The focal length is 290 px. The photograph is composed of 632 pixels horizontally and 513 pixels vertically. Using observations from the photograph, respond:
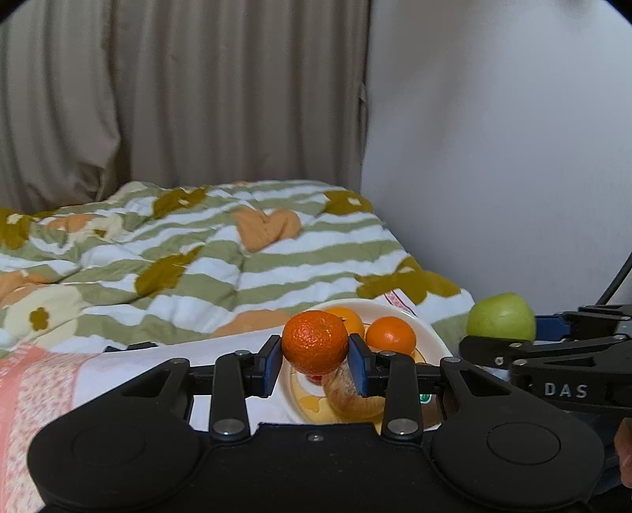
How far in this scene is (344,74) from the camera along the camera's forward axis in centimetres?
111.3

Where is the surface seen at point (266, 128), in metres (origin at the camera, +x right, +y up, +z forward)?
(-0.228, 0.662, 1.213)

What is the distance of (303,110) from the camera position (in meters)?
1.224

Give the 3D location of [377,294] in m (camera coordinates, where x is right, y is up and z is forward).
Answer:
(0.126, -0.040, 0.603)

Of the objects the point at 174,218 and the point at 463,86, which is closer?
the point at 463,86

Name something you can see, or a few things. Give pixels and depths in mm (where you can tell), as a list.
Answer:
- orange mandarin [315,341]: 134 mm
- brownish apple [348,391]
- cream fruit plate [429,339]: 336 mm
- wall [494,157]: 639 mm
- table [130,363]: 299 mm

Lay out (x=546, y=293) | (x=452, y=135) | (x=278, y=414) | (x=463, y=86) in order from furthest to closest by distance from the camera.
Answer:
(x=452, y=135) > (x=463, y=86) > (x=546, y=293) > (x=278, y=414)

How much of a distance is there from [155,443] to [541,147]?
78.6 cm

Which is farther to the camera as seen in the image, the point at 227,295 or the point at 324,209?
the point at 324,209

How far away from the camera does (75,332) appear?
0.517 metres

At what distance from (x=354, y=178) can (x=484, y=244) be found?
78.6 cm

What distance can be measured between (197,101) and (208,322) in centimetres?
99.3

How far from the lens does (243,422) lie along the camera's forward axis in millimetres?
64

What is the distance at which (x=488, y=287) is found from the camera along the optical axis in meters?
0.752

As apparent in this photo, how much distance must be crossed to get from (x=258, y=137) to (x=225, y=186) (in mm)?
289

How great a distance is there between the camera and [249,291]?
70.3 cm

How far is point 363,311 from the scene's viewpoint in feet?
1.215

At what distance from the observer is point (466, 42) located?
57.0 centimetres
